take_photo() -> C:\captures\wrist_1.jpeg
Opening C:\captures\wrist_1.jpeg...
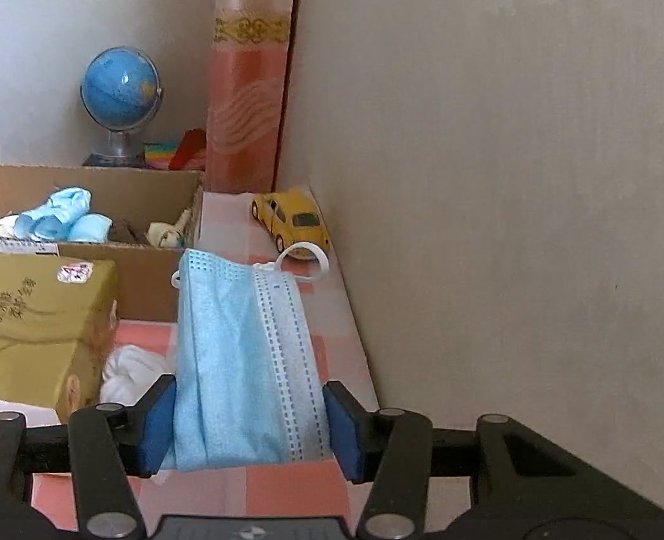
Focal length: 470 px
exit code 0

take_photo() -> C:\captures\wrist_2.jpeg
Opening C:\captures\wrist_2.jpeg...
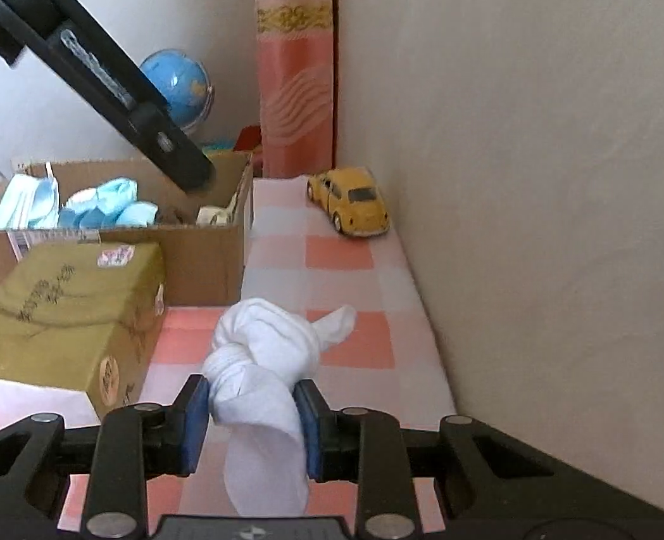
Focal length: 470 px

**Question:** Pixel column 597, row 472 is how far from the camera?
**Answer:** Around 130 millimetres.

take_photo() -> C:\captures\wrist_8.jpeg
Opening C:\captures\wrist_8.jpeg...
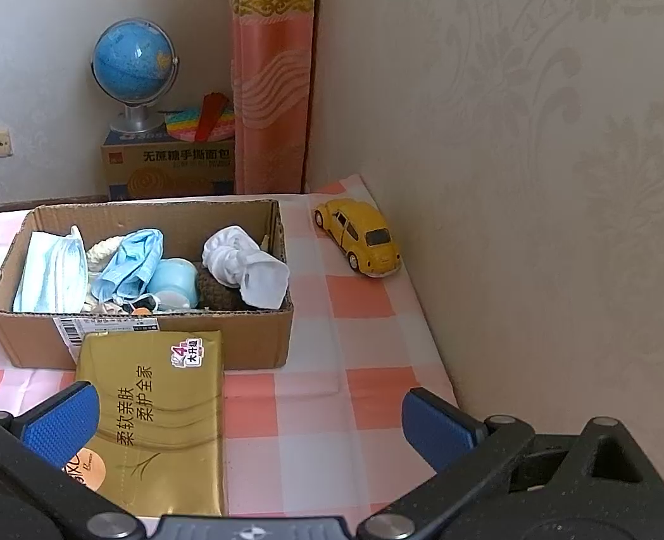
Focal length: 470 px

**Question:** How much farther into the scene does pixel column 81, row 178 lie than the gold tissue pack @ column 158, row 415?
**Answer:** Around 1032 millimetres.

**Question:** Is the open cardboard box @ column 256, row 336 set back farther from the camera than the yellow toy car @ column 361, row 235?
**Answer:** No.

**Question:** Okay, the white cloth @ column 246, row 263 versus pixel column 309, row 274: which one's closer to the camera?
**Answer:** The white cloth @ column 246, row 263.

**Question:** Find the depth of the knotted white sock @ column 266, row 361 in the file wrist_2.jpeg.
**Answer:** Around 140 millimetres.

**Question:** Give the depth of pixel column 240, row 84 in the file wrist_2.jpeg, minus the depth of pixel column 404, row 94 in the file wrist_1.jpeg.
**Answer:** 922 millimetres.

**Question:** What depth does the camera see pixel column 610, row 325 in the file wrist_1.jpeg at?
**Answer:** Around 130 millimetres.

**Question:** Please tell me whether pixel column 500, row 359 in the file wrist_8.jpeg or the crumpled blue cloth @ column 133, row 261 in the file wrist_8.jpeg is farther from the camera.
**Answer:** The crumpled blue cloth @ column 133, row 261 in the file wrist_8.jpeg.

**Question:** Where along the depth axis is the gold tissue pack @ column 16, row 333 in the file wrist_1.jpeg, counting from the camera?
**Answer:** Around 206 millimetres.

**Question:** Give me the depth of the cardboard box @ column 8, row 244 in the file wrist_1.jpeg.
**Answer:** Around 271 millimetres.

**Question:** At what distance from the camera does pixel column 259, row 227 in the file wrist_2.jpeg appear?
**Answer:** Around 432 millimetres.

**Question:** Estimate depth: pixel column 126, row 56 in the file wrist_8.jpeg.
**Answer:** Around 920 millimetres.

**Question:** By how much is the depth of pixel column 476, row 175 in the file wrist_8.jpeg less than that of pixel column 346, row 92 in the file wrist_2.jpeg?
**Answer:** 428 millimetres.

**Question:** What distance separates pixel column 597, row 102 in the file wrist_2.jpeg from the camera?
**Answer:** Around 135 millimetres.

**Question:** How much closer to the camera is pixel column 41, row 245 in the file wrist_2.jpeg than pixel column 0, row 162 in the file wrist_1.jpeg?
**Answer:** 891 millimetres.

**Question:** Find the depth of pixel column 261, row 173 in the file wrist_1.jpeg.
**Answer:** Around 956 millimetres.

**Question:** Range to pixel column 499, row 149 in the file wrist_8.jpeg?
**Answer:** Around 303 millimetres.

